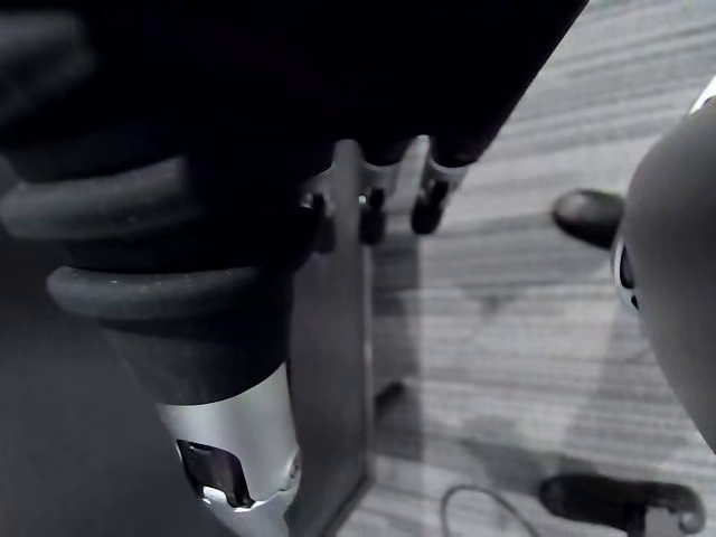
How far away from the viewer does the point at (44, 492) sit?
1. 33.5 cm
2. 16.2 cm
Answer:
2.
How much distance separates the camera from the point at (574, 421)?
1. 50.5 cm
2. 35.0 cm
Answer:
1.
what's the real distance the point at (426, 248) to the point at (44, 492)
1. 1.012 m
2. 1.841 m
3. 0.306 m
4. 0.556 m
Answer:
4.
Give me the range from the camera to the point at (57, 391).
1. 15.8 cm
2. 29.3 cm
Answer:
1.
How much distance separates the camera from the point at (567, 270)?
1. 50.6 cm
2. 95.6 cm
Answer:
1.
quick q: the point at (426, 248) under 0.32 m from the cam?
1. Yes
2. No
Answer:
2.
